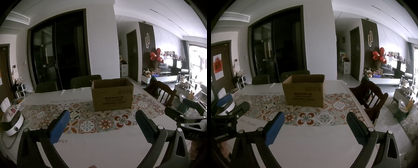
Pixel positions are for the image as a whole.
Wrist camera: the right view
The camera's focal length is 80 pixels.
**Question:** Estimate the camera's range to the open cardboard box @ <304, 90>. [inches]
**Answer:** Approx. 16.1 in.

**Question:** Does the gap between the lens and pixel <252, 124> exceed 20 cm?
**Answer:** Yep.

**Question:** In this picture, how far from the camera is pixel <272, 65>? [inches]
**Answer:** Approx. 64.7 in.

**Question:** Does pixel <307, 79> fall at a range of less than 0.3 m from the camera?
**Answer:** Nope.

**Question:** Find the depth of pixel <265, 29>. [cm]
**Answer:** Approx. 122.7 cm.

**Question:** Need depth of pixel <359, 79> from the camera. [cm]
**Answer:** Approx. 258.2 cm.

